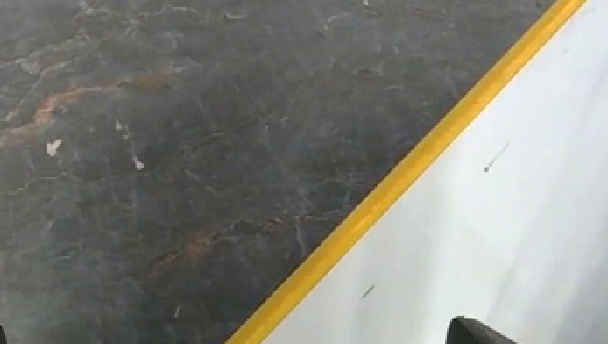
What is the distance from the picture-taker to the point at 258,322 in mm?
219

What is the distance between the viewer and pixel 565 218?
330mm

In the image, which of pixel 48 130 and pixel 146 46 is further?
pixel 146 46

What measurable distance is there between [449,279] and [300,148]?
0.19 meters

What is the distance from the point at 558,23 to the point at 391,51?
21.7 centimetres

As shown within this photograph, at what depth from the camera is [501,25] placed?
516 millimetres

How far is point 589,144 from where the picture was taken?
32.1 centimetres

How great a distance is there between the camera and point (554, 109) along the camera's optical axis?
0.29m

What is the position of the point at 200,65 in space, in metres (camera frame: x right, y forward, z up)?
(-0.061, 0.447, 0.061)

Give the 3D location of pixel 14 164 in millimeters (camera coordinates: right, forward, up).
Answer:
(-157, 401, 4)

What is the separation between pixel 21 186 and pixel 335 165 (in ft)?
0.59

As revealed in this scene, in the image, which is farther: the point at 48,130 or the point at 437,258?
the point at 48,130

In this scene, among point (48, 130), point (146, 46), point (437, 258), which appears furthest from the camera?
point (146, 46)

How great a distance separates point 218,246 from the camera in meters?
0.42

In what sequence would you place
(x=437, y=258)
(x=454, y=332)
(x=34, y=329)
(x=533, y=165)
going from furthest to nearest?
1. (x=34, y=329)
2. (x=533, y=165)
3. (x=437, y=258)
4. (x=454, y=332)

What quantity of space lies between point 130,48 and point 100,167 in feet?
0.24

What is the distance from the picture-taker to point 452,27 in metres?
0.51

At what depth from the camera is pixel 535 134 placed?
0.939ft

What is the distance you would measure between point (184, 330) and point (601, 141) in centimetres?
22.7

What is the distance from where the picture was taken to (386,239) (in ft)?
0.80

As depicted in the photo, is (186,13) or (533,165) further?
(186,13)

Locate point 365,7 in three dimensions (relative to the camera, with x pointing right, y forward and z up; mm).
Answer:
(36, 488, 101)

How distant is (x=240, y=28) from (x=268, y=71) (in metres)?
0.03
